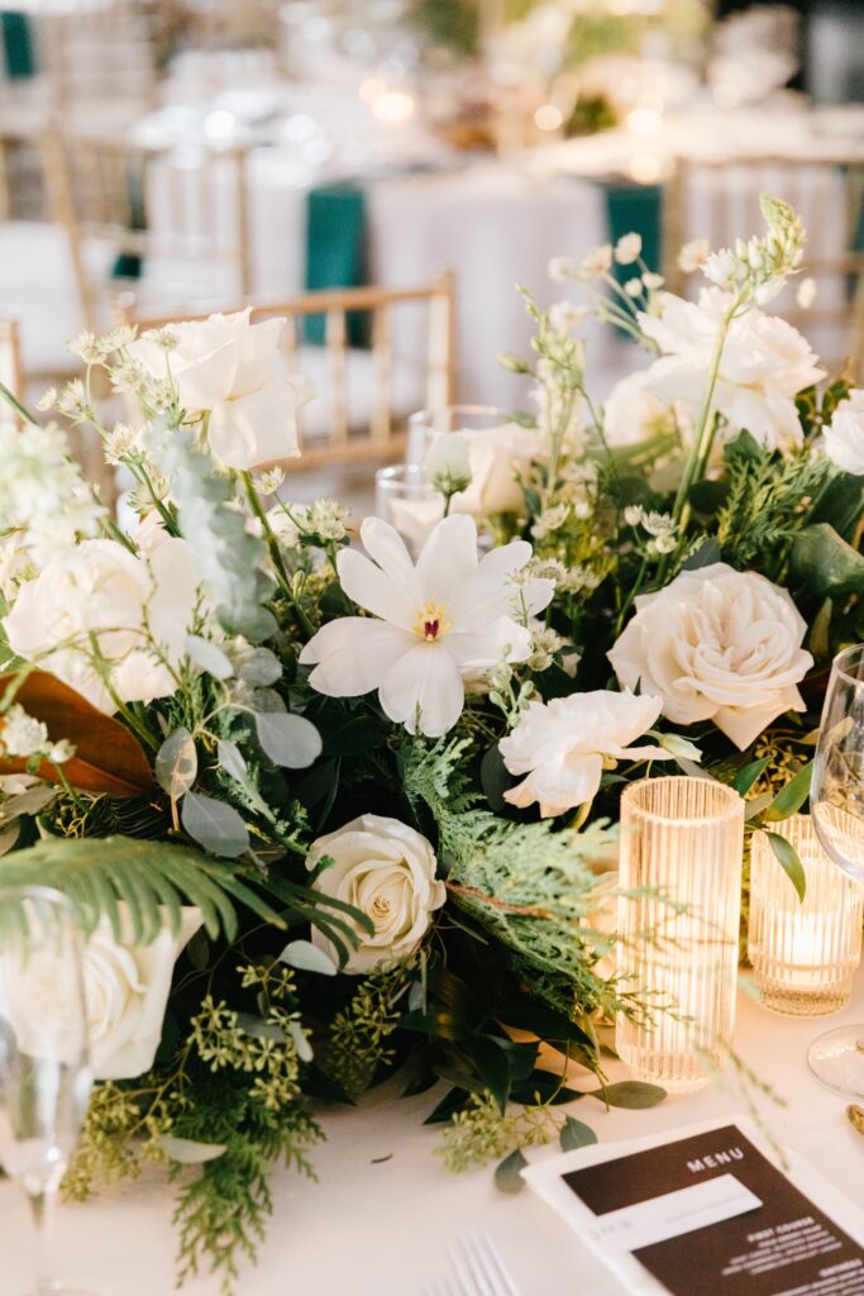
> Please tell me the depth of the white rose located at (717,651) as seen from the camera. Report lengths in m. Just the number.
1.215
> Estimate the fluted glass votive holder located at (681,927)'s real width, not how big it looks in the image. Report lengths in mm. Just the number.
58
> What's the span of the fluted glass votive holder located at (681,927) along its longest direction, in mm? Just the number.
151
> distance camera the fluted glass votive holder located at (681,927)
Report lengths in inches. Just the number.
44.1
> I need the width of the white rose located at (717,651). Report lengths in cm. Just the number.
9.9
